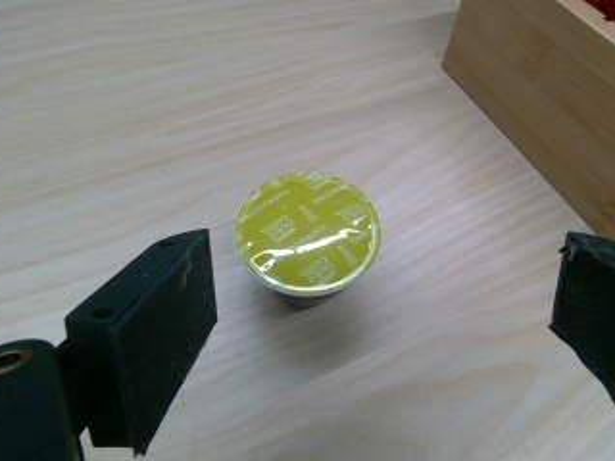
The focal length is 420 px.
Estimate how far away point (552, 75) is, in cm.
20.1
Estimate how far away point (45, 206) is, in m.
0.19
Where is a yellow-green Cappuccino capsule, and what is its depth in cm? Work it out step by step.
Pixel: (306, 225)
Edge pixels: (237, 235), (379, 235)
Apparent span = 379 - 237 = 142 px
Physical span ≈ 5.1 cm
Depth = focal length × physical span / apparent span = 420 × 5.1 / 142 = 15.1 cm
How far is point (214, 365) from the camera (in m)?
0.16
